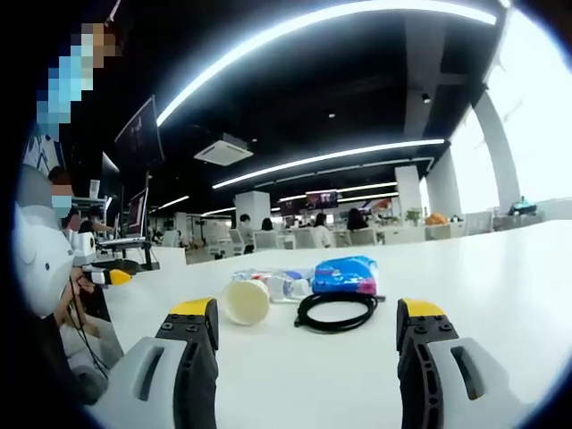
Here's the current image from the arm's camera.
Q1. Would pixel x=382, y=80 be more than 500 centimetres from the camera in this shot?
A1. no

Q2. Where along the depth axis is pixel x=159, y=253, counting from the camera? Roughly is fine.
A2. approx. 171 centimetres

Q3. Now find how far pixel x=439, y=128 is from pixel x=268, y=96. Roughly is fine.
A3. approx. 365 centimetres

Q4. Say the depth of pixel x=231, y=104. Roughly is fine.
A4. approx. 249 centimetres

